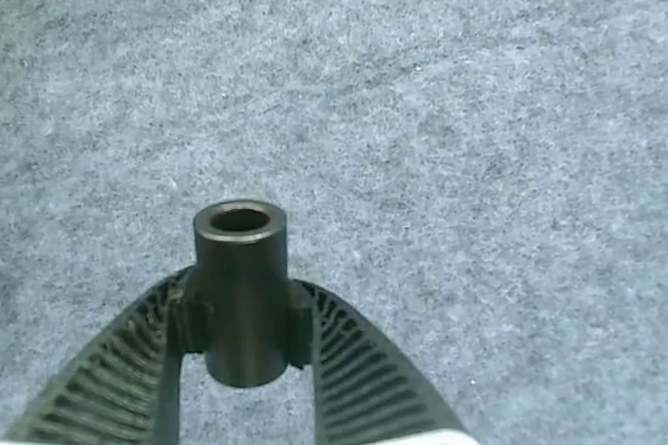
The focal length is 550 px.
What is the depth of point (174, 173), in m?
0.18
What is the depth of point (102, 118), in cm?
19.0
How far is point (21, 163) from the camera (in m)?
0.19
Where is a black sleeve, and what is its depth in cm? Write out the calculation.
Pixel: (242, 287)
Edge pixels: (237, 200), (237, 387)
Apparent size = 387 - 200 = 187 px
Actual size ~ 3.8 cm
Depth = focal length * actual size / apparent size = 550 * 3.8 / 187 = 11.2 cm
